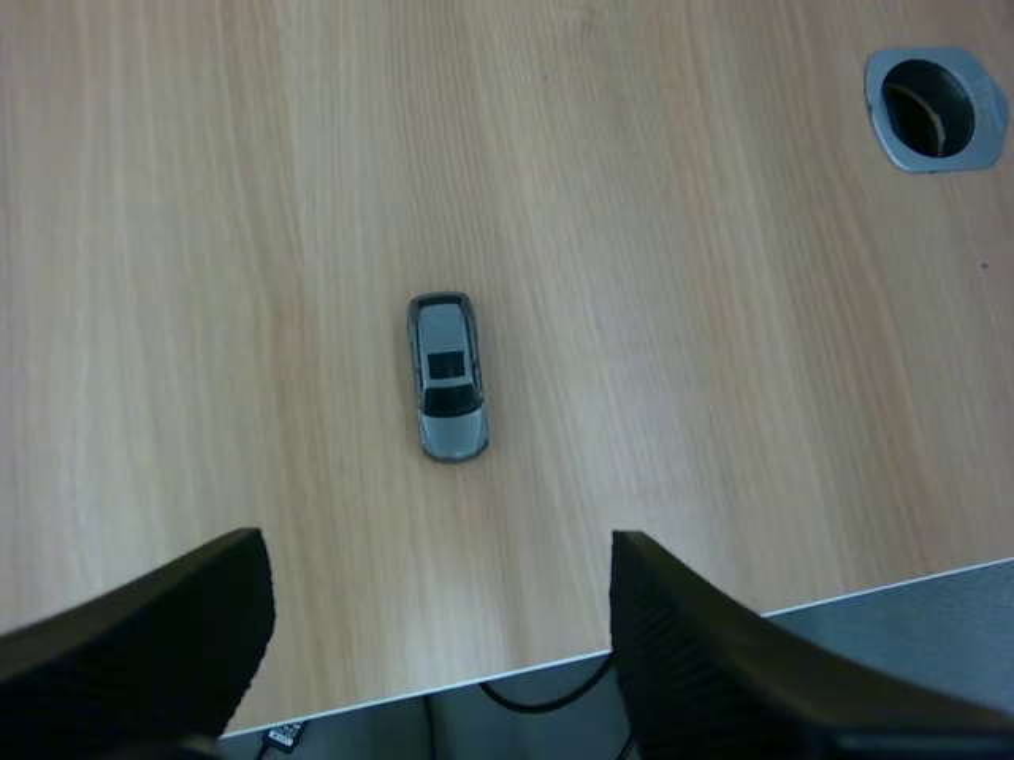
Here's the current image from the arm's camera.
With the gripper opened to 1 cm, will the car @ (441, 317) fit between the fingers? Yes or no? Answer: no
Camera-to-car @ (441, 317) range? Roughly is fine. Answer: The car @ (441, 317) appears at a camera distance of 24 cm.
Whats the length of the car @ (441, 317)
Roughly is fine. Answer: Judging from the image, the car @ (441, 317) is about 7 cm long.
